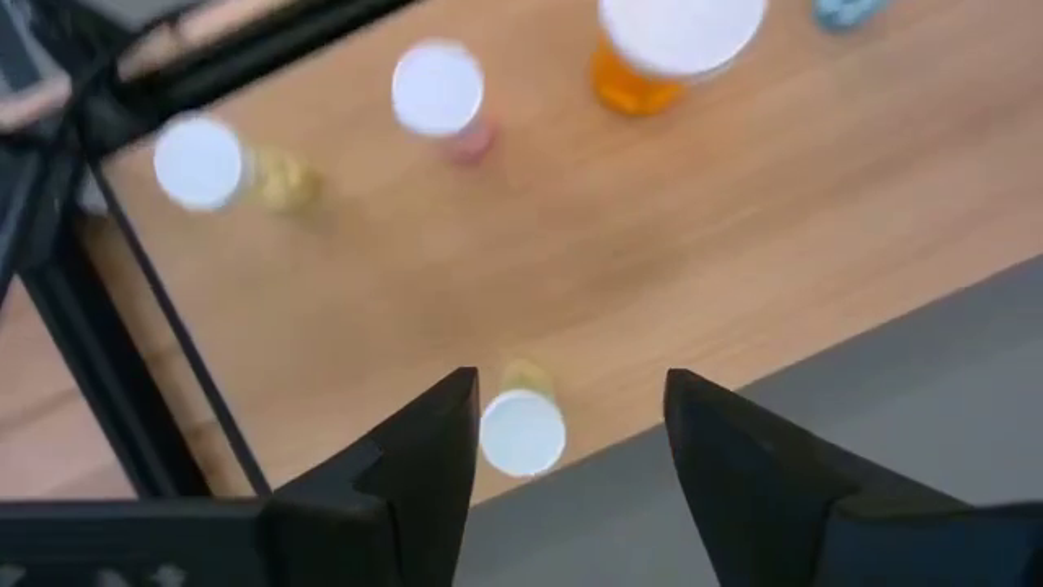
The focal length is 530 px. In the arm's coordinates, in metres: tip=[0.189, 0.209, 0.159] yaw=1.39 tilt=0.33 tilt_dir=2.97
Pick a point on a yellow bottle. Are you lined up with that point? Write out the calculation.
Yellow bottle: pixel (522, 428)
Where the gripper would land: (552, 339)
Offset right in the picture ≈ -0.011 m
Offset up in the picture ≈ -0.021 m
Picture right, in the arm's axes = (cos(yaw), sin(yaw)) = (cos(1.39), sin(1.39)) = (0.180, 0.984)
Picture up, in the arm's axes = (-sin(yaw), cos(yaw)) = (-0.984, 0.180)
Move = offset right × picture right + offset up × picture up = -0.011 × (0.180, 0.984) + (-0.021) × (-0.984, 0.180) = (0.019, -0.015) m
Goal = tip + move = (0.189, 0.209) + (0.019, -0.015) = (0.208, 0.194) m
Length of the move = √(0.019² + (-0.015)²) = 0.024 m
Lined up (within 0.02 m)? 0.024 ≥ 0.02, so no
